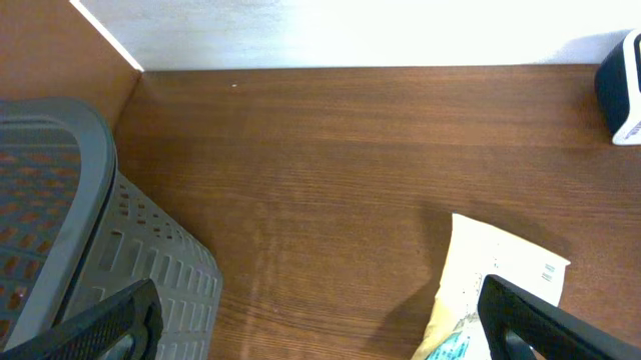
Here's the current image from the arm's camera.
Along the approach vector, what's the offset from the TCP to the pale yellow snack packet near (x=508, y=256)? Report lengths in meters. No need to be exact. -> 0.20 meters or so.
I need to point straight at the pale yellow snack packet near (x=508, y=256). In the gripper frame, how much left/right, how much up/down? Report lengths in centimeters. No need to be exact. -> Go 20 centimeters right and 15 centimeters down.
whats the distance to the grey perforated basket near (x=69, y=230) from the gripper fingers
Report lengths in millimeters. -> It's 155 millimeters.
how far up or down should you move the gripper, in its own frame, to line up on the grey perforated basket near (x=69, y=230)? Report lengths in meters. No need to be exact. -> The gripper should go 0.03 meters down.
